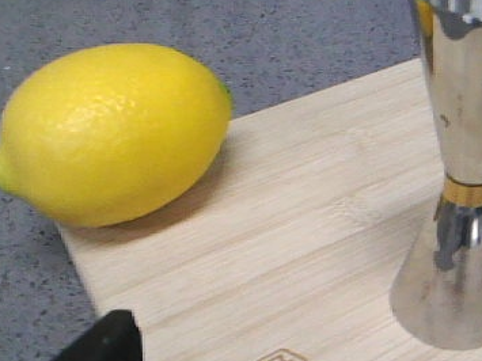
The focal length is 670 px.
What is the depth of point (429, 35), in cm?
16.2
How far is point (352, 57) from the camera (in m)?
0.41
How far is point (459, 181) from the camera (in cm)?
19.4
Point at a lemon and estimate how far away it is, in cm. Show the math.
Location: (113, 128)
Edges: (19, 87), (200, 177)
Size in the image = sqrt((200 - 19)**2 + (177 - 87)**2) = 202 px
Physical size ~ 7.1 cm
Depth = focal length * physical size / size in the image = 670 * 7.1 / 202 = 23.5 cm
